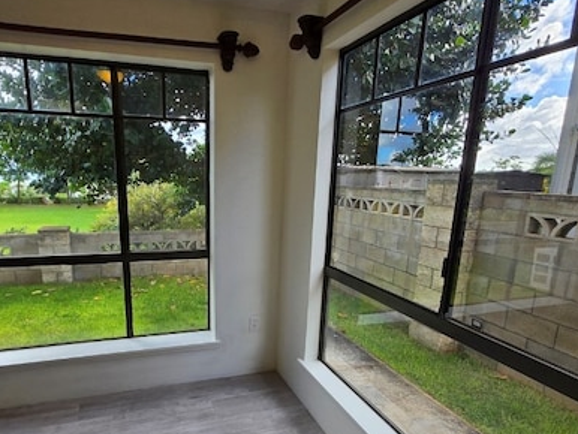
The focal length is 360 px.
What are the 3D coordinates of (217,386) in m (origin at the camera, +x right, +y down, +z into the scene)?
(-0.53, 1.24, 2.41)

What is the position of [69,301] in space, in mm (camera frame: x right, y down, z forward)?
(-1562, 602, 2280)

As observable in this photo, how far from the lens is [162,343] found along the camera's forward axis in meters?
2.35

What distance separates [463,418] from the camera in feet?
5.38

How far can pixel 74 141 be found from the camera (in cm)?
221

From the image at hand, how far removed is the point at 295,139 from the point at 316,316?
3.82 ft

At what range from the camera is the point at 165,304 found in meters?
2.54

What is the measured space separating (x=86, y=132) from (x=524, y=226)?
7.70ft

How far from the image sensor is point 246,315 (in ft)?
8.50

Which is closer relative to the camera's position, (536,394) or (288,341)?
(536,394)

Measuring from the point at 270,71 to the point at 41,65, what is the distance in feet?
4.62

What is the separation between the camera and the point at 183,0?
2.25 meters

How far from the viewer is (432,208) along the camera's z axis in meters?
1.74

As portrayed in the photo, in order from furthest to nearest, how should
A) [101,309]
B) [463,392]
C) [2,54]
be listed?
[101,309]
[2,54]
[463,392]

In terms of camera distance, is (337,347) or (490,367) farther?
(337,347)

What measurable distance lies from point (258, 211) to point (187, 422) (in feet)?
4.78

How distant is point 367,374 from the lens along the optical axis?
209 centimetres

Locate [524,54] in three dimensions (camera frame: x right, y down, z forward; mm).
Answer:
(764, -522, 1434)

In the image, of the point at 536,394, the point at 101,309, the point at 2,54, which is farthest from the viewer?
the point at 101,309

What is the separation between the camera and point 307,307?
2.33 m

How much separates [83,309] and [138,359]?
0.55 meters

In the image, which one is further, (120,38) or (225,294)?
(225,294)

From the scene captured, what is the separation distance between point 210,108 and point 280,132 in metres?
0.50
